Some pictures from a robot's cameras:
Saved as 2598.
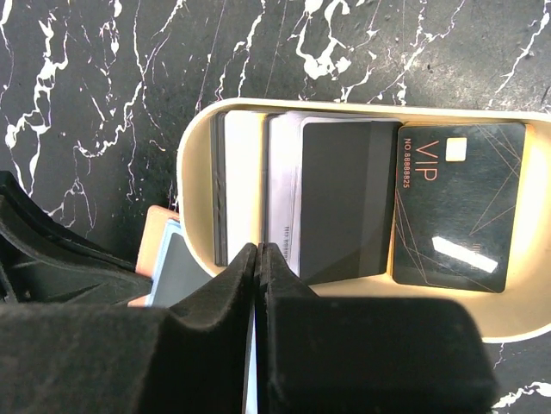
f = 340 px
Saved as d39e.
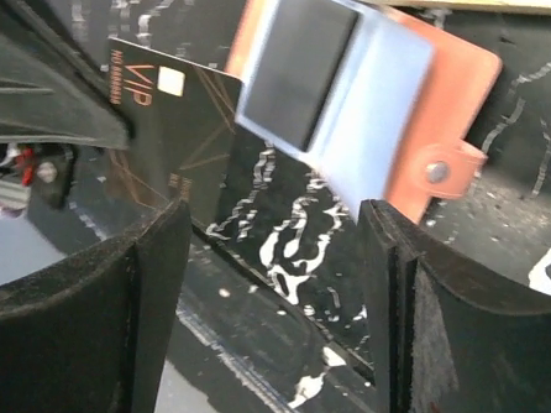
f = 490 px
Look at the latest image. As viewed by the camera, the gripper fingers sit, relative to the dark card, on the right.
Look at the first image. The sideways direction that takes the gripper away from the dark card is left.
